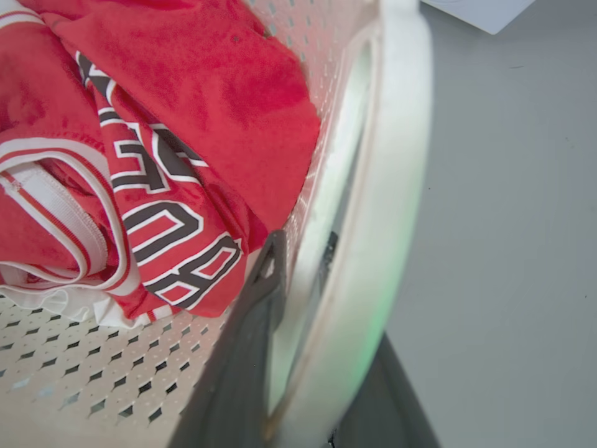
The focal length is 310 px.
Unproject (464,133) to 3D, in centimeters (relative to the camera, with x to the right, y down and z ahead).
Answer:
(21.9, -12.0, 40.4)

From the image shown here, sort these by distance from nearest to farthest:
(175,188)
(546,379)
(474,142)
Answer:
1. (175,188)
2. (546,379)
3. (474,142)

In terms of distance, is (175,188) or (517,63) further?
(517,63)

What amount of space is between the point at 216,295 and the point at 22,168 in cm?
13.1

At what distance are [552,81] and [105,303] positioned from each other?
56.4 cm

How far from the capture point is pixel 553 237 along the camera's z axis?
0.312 metres

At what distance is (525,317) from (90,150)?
15.64 inches

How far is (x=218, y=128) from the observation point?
164 millimetres

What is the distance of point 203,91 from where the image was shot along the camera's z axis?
0.549 feet

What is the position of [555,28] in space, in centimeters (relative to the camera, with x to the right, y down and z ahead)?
(35.1, -26.7, 40.2)

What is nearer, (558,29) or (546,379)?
(546,379)

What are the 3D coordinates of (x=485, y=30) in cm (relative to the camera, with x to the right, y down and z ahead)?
(24.7, -25.5, 39.4)

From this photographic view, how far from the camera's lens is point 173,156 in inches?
6.26

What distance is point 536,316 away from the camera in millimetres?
308

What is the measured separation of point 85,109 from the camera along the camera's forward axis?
16.5 cm

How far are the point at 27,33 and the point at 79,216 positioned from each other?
10.5cm

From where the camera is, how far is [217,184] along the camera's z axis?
166 millimetres

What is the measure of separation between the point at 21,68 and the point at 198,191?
12.3 centimetres

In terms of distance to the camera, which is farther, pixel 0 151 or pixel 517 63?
pixel 517 63

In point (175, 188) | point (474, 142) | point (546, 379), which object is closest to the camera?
point (175, 188)

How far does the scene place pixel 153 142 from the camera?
0.156 m

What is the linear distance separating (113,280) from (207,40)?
0.147 m

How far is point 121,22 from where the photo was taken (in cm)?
16.4
